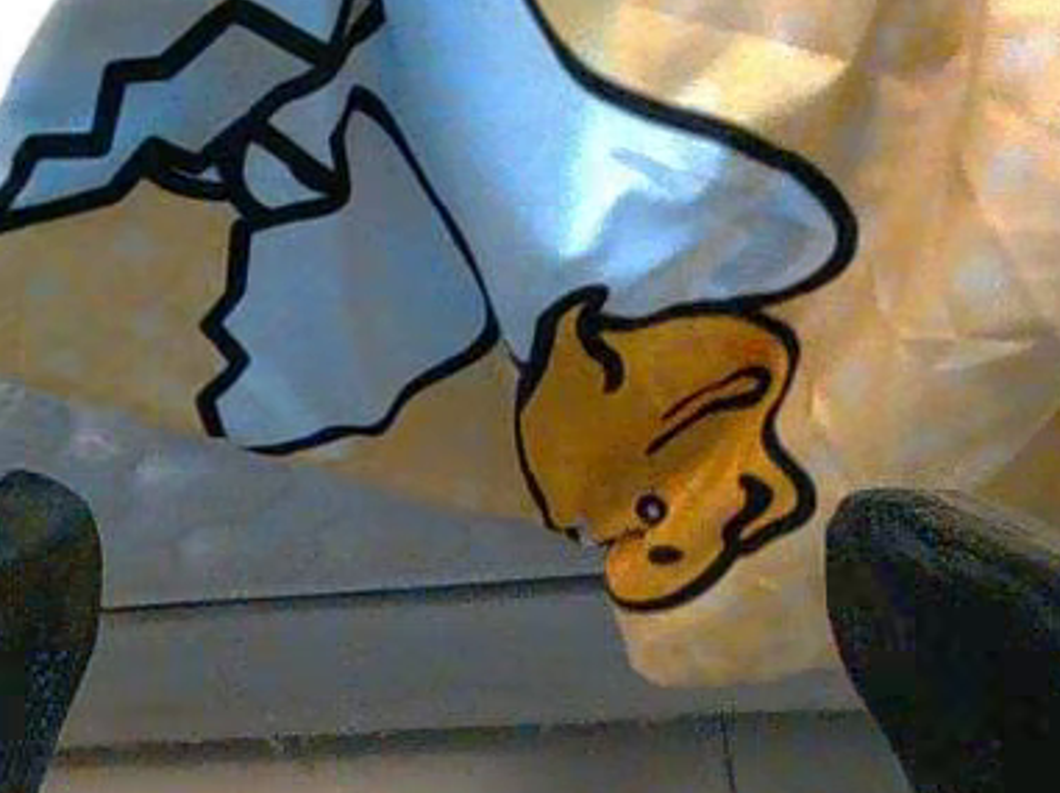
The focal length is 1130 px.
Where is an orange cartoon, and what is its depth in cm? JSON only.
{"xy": [660, 446], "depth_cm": 35.8}
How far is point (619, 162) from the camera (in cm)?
30.0
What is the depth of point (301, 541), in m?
0.49
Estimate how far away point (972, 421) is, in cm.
29.8
